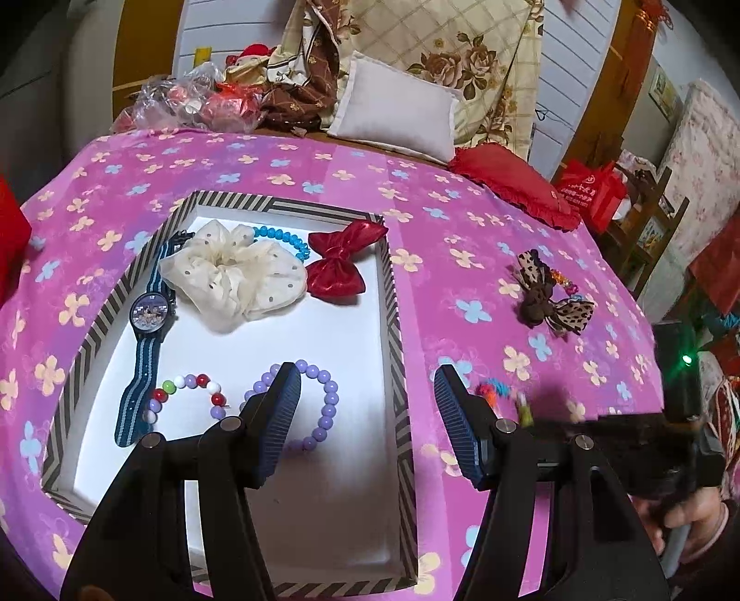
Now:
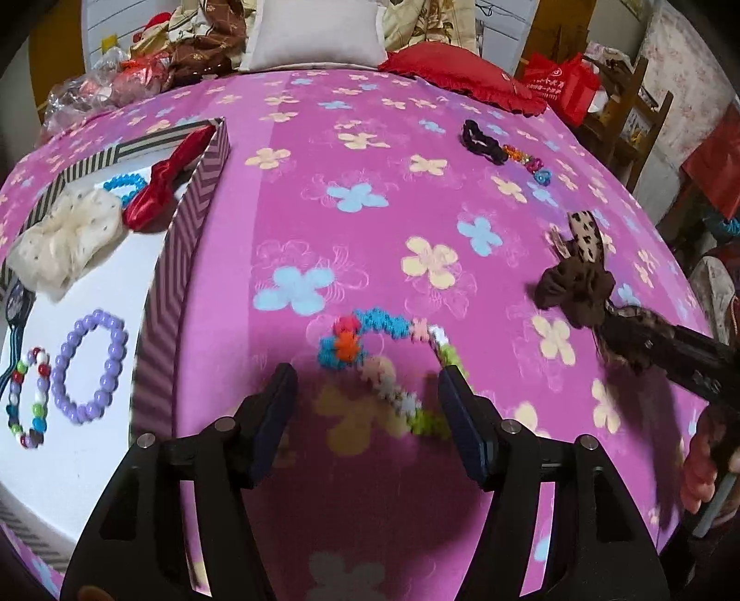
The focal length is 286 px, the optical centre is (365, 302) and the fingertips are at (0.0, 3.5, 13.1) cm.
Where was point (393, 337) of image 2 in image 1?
[501, 397]
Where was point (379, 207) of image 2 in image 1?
[487, 321]
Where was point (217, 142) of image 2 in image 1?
[381, 240]
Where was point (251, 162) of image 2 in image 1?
[396, 261]
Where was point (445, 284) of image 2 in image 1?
[524, 378]
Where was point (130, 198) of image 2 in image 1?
[302, 261]
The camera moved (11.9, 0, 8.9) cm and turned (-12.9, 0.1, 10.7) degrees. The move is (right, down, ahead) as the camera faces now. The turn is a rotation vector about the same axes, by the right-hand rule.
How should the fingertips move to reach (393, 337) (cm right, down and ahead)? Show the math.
Match in image 1: (501, 397)
Lens distortion: too large to triangulate
Depth ~ 14.4 cm
Right of the camera = (x - centre x) * depth / focal length = (393 - 365) * 14.4 / 286 = 1.4 cm
Down from the camera = (y - centre y) * depth / focal length = (337 - 302) * 14.4 / 286 = 1.8 cm
Offset = (right, down, depth) - fingertips = (1.4, 1.8, 14.4) - (0.0, 3.5, 13.1) = (1.4, -1.7, 1.3) cm
Between the fingers? no
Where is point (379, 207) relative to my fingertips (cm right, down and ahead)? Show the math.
Match in image 1: (487, 321)
Lens distortion: too large to triangulate
Depth ~ 19.9 cm
Right of the camera ~ 1.0 cm
Down from the camera ~ -6.9 cm
Offset = (right, down, depth) - fingertips = (1.0, -6.9, 19.9) - (0.0, 3.5, 13.1) = (1.0, -10.4, 6.8) cm
Between the fingers? no
